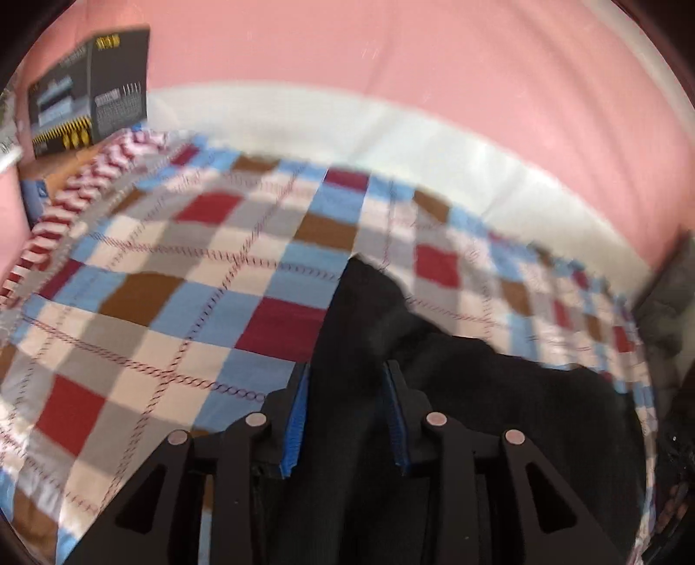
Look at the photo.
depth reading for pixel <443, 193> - 45.1 cm
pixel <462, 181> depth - 42.7 cm
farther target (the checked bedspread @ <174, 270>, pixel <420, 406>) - the checked bedspread @ <174, 270>
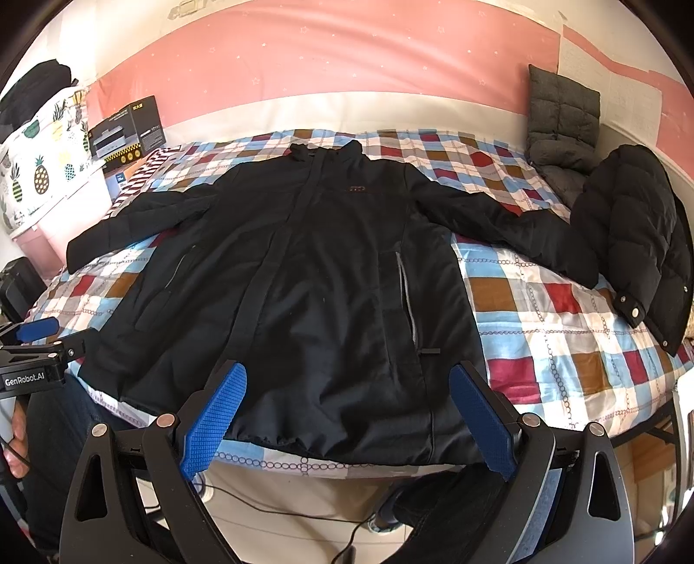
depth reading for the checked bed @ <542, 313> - 32.7 cm
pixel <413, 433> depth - 19.8 cm
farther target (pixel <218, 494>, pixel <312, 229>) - pixel <218, 494>
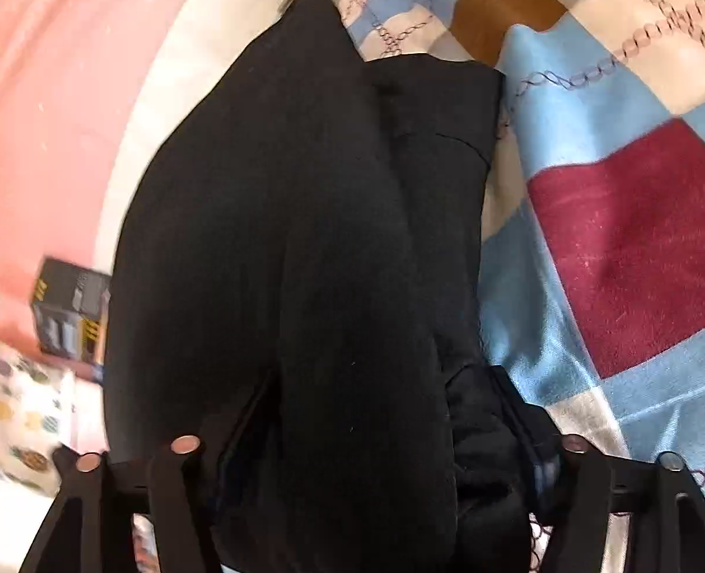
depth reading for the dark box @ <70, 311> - 84.2 cm
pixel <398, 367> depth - 8.7 cm
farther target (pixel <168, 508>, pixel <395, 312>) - pixel <395, 312>
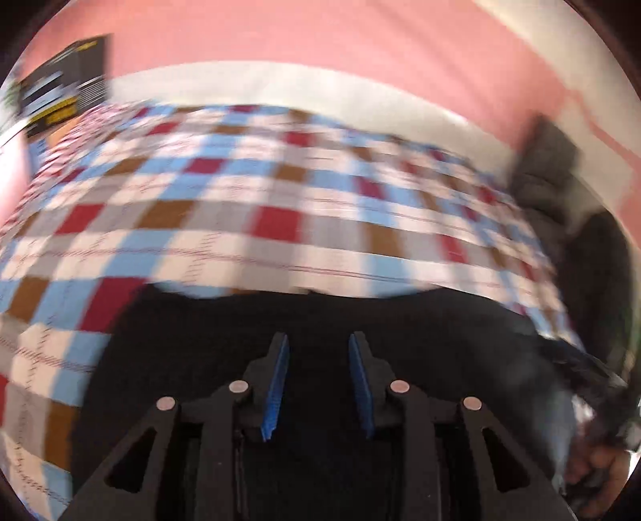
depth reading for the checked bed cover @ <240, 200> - 33.9 cm
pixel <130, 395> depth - 11.9 cm
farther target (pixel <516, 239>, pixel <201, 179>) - pixel <516, 239>
